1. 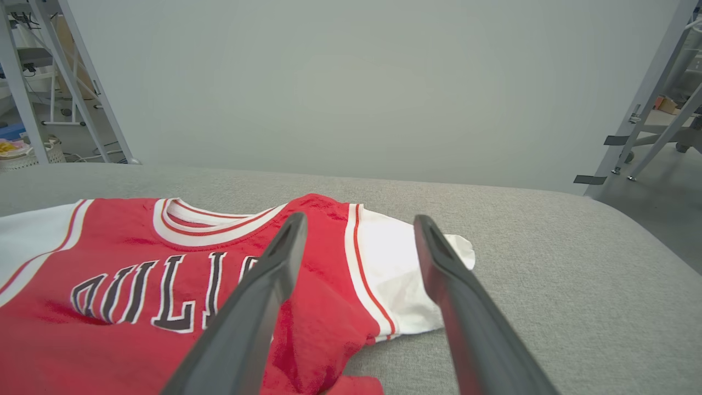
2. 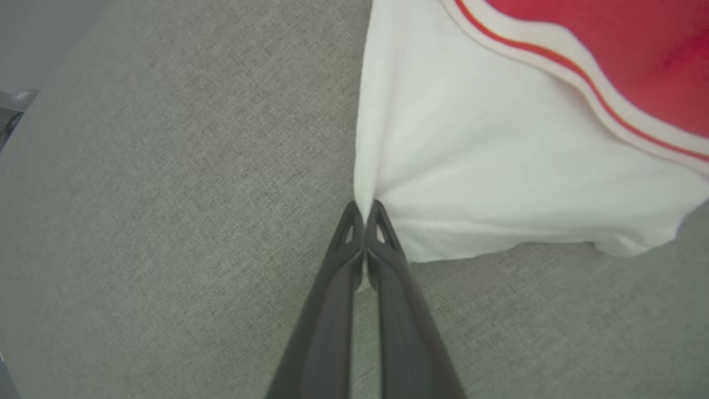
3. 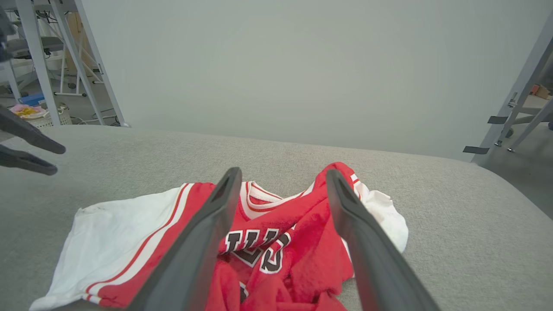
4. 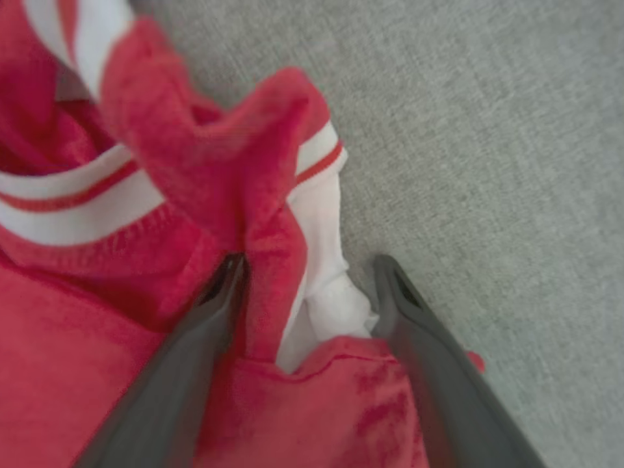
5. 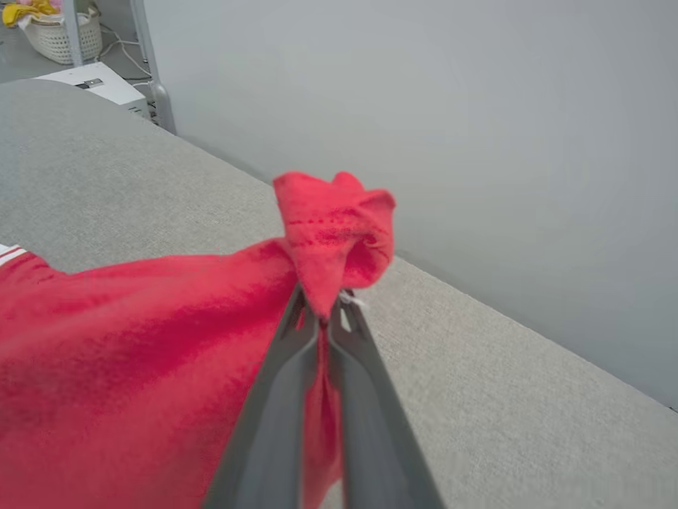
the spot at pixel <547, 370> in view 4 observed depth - 0.105 metres
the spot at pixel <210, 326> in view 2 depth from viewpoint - 0.144 metres
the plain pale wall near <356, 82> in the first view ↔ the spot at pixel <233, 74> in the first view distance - 0.268 metres
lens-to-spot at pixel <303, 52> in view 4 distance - 0.079 metres
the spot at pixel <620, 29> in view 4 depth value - 0.083 metres
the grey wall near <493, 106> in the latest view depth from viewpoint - 0.411 metres
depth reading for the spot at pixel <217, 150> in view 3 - 0.386 metres
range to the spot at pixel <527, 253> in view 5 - 0.506 metres
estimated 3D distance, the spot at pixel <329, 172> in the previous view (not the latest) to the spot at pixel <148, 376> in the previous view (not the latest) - 0.063 metres
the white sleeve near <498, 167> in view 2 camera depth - 0.114 metres
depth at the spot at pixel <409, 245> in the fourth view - 0.092 metres
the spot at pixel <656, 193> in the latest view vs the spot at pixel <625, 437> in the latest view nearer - the spot at pixel <625, 437> in the latest view
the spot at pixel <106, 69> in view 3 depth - 0.686 metres
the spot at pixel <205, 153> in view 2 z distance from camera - 0.148 metres
